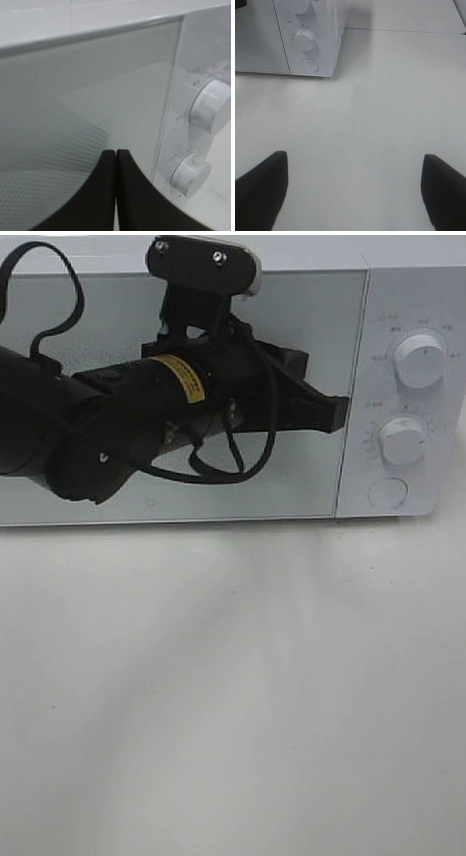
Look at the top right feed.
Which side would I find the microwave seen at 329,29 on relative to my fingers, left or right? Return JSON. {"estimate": "left"}
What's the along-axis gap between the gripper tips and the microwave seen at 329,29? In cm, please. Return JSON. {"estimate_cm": 36}
